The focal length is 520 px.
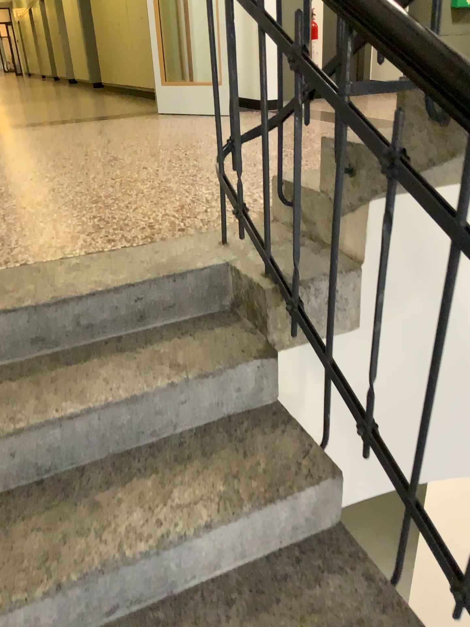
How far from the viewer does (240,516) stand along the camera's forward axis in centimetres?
108

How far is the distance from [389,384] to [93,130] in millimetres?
3636

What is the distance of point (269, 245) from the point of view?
1617mm

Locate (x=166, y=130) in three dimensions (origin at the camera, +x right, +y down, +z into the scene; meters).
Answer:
(-0.54, -1.42, 4.17)

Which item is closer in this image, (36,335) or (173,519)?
(173,519)

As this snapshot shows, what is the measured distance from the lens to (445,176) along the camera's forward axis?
111 cm

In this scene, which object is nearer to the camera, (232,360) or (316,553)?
(316,553)

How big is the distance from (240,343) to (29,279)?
63 centimetres

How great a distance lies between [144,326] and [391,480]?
2.54ft

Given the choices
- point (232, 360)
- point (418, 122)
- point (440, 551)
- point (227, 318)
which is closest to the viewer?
point (440, 551)

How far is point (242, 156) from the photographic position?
85.9 inches

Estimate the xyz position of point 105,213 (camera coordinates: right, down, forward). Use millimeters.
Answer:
(-518, -376, 2088)

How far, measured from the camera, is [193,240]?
67.8 inches

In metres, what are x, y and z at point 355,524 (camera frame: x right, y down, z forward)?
(0.44, 0.79, 1.88)

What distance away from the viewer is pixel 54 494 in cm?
114

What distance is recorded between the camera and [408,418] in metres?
1.77

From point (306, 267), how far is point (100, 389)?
26.2 inches

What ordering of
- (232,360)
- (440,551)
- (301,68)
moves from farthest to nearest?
(232,360) > (301,68) > (440,551)

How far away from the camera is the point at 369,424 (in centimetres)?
110

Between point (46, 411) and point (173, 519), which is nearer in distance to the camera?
point (173, 519)

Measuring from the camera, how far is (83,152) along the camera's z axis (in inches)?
136

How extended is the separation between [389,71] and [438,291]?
0.73 meters

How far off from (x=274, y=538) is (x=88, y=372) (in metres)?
0.59
